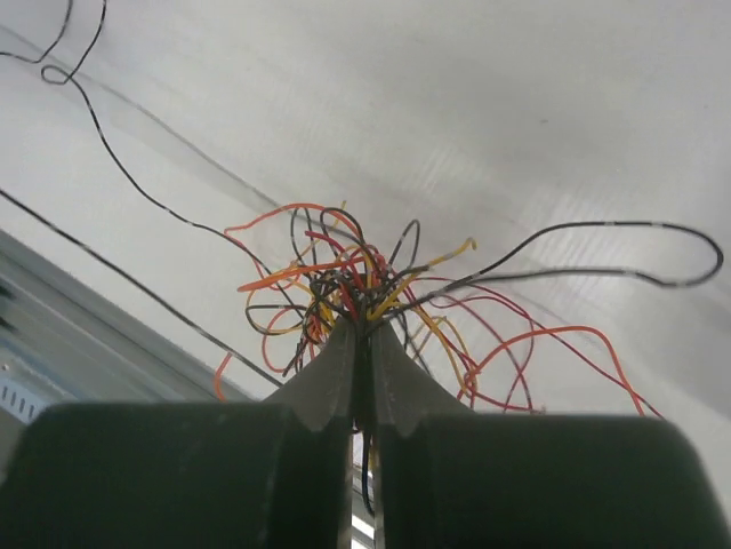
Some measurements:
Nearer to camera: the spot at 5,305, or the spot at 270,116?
the spot at 270,116
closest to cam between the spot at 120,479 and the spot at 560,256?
the spot at 120,479
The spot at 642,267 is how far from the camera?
about 24.8 centimeters
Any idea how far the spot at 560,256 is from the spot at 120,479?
about 26.4 centimeters
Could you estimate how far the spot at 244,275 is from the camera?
about 31.9 centimeters
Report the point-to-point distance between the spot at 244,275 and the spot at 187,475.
about 29.8 centimeters
